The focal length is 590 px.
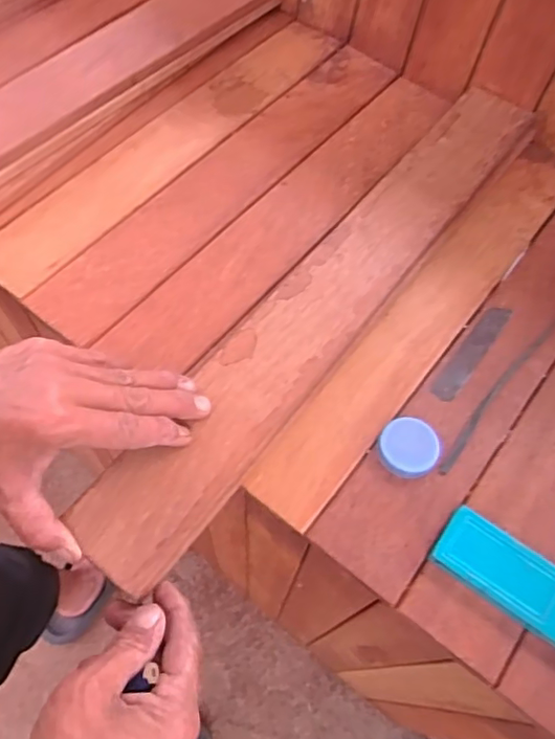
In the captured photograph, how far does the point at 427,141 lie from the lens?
505mm

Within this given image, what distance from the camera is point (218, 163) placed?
510mm

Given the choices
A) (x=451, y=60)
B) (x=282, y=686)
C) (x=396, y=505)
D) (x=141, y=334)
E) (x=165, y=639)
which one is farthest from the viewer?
(x=282, y=686)

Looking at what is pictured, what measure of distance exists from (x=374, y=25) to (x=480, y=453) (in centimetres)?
42.8

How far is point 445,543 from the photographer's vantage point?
1.168 feet

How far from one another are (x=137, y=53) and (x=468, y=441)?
42.9 cm

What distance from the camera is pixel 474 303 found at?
457 mm

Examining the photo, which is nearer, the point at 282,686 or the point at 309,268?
the point at 309,268

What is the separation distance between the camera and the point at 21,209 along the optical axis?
0.484 metres

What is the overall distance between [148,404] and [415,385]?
18.9 centimetres

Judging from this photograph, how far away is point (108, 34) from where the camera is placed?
55.3 centimetres

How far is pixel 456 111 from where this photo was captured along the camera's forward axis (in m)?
0.526

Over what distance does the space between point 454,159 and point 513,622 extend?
358mm

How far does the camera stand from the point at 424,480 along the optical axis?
38.7cm

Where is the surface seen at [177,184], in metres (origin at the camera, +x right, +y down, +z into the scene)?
(-0.084, -0.156, 0.497)

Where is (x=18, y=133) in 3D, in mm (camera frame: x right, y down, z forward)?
(-209, -190, 475)

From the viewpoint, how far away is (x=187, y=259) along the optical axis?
46.5cm

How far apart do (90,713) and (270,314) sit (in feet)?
0.842

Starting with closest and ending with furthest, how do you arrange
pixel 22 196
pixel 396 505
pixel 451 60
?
pixel 396 505 → pixel 22 196 → pixel 451 60

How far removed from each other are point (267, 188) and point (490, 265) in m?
0.195

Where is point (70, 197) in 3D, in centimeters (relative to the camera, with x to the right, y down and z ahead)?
(-17.2, -14.4, 49.2)

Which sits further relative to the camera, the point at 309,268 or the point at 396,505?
the point at 309,268

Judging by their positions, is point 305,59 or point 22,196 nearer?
point 22,196
